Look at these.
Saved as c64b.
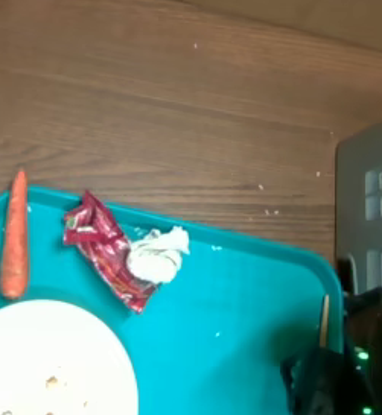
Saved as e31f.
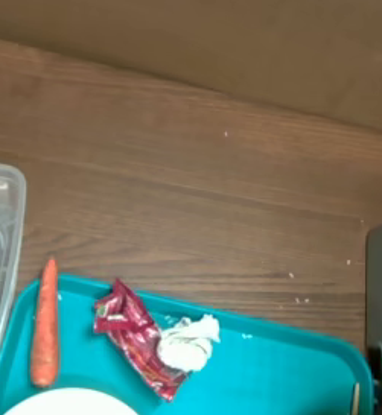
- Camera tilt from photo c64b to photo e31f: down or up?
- Up
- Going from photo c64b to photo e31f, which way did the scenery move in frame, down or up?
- Down
